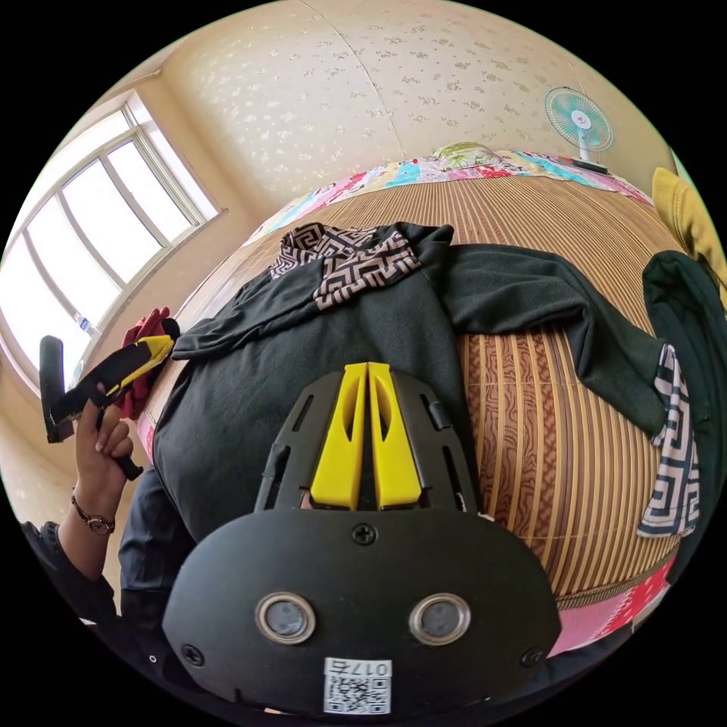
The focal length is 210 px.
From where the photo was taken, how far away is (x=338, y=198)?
0.745 meters

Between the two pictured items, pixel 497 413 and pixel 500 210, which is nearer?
pixel 497 413

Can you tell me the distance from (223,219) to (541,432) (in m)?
2.082

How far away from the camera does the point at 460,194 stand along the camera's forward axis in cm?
37.2

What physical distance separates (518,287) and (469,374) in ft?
0.296

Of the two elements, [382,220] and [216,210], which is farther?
[216,210]

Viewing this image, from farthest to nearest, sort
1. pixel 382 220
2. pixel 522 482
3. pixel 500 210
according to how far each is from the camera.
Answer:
pixel 382 220
pixel 500 210
pixel 522 482

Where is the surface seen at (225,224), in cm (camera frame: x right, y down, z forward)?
(-109.8, -117.9, 124.7)

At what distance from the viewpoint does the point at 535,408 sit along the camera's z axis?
0.365ft

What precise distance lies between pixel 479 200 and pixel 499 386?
0.454 meters

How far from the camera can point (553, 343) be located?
0.124m

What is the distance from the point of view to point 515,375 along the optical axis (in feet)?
0.424

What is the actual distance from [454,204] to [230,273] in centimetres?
76.9

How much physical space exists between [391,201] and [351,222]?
14.0 centimetres

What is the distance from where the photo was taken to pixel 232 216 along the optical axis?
50.35 inches

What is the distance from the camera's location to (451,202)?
35.3 centimetres

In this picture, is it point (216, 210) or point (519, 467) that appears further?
point (216, 210)

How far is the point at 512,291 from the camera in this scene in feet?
0.476

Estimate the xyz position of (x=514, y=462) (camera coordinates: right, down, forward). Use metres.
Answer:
(0.090, 0.053, 0.101)

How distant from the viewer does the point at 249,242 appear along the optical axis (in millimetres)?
916

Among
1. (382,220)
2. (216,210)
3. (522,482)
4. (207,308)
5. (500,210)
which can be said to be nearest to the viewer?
(522,482)

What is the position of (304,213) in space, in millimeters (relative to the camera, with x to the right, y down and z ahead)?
(-263, -711, 783)

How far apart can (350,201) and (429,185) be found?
0.277 metres
